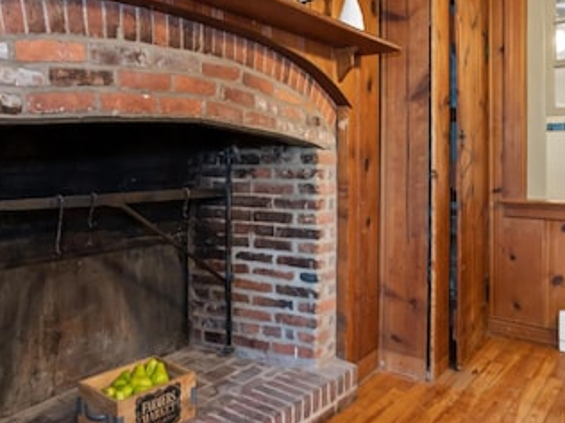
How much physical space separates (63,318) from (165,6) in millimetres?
1203

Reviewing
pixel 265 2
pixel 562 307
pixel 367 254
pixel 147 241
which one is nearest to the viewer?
pixel 265 2

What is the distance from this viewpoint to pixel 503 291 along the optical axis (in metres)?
3.64

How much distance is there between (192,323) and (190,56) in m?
1.47

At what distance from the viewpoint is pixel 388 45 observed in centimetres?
235

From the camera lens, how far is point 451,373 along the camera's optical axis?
2.96m

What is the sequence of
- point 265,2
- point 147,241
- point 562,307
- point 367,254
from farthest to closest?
point 562,307 → point 367,254 → point 147,241 → point 265,2

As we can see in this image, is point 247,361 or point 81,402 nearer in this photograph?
point 81,402

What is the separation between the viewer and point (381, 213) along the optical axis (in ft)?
9.49

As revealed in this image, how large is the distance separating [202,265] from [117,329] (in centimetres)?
47

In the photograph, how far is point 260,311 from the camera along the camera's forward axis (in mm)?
2537

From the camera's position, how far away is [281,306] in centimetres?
250

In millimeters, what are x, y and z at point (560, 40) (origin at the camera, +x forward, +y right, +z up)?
(3549, 1649, 1056)

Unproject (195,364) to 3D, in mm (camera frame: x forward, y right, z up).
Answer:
(2404, -396, -676)

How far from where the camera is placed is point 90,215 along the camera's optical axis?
6.30 feet

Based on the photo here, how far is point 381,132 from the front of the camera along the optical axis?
2853 millimetres

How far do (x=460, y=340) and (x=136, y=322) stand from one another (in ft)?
5.64

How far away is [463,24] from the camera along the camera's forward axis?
3075 millimetres

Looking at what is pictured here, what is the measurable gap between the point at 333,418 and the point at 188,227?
1021 millimetres

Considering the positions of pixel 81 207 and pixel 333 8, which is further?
pixel 333 8

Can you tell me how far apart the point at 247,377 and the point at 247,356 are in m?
0.23

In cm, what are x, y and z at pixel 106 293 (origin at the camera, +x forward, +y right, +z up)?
(211, -71, -33)

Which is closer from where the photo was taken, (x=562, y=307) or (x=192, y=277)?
(x=192, y=277)
